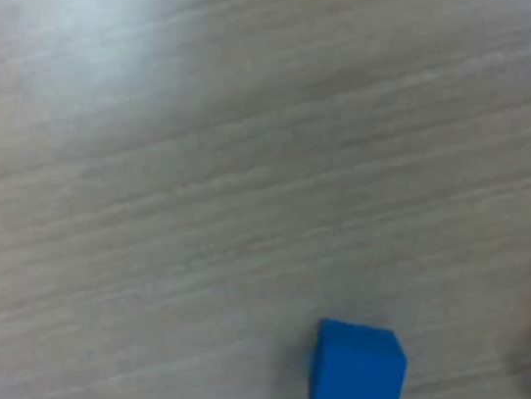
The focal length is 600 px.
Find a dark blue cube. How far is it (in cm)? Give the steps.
Position in the image: (360, 362)
Edges: (312, 367), (401, 384)
Span in the image = √((401 - 312)² + (384 - 367)²) = 91 px
Physical span ≈ 2.9 cm
Distance = focal length · physical span / span in the image = 600 · 2.9 / 91 = 19.1 cm
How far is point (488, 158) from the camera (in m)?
0.195
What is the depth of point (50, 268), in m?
0.211
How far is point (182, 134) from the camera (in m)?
0.199
